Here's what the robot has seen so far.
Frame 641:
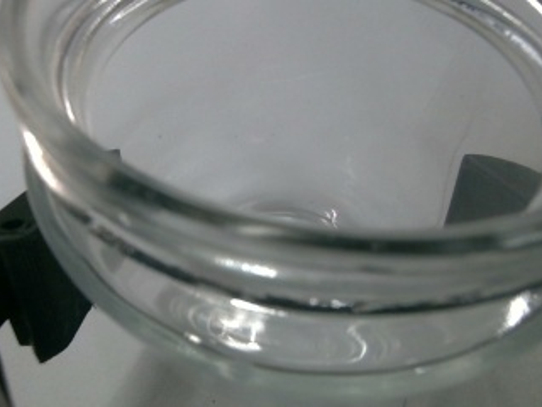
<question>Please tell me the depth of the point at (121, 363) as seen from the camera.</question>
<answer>The point at (121, 363) sits about 118 mm away.</answer>
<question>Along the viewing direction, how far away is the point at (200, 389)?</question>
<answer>91 mm.</answer>
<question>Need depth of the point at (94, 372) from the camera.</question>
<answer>Close to 116 mm.</answer>
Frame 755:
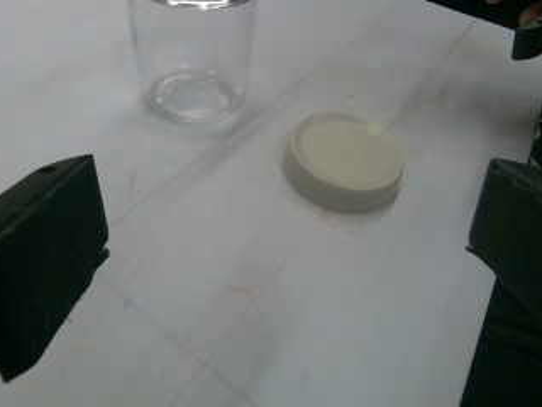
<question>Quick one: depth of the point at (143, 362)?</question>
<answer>It's 167 mm away.</answer>
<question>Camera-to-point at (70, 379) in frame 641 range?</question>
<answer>Maybe 115 mm.</answer>
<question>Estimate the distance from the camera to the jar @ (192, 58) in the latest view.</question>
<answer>Approximately 244 mm.</answer>
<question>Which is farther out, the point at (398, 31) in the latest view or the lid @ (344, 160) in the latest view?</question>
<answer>The more distant is the point at (398, 31) in the latest view.</answer>
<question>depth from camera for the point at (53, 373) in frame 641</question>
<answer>115 mm or so.</answer>
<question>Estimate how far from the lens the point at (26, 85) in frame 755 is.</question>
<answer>The point at (26, 85) in frame 755 sits about 282 mm away.</answer>
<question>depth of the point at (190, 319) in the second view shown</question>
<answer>It's roughly 183 mm from the lens.</answer>
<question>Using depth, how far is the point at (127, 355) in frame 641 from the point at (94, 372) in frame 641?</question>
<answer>Around 11 mm, point to point.</answer>
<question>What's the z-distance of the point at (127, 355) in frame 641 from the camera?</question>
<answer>I'd estimate 119 mm.</answer>
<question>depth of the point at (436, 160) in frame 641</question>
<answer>Roughly 173 mm.</answer>
